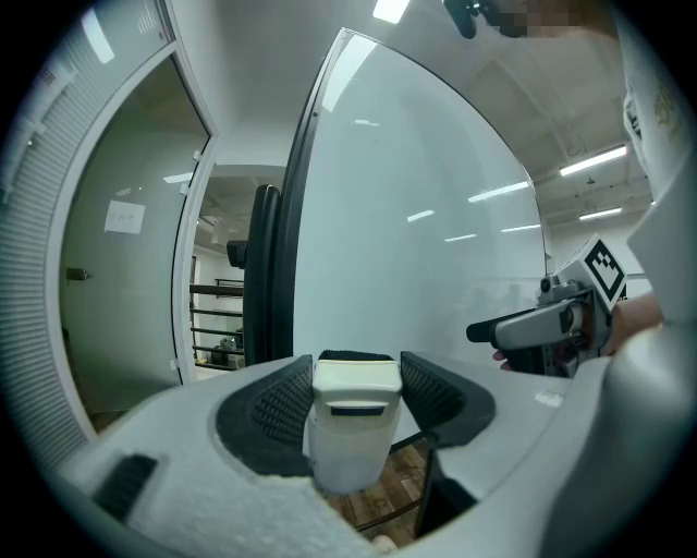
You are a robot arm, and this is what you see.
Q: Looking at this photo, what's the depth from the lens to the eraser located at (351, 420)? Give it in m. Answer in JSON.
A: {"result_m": 0.074}
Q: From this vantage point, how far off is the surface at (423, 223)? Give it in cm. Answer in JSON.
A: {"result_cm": 19.1}
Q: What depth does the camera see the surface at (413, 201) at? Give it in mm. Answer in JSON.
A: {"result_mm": 186}
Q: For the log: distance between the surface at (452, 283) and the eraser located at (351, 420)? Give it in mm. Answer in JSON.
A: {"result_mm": 210}
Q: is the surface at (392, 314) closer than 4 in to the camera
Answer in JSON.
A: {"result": false}
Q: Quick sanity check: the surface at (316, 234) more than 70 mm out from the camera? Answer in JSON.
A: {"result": true}
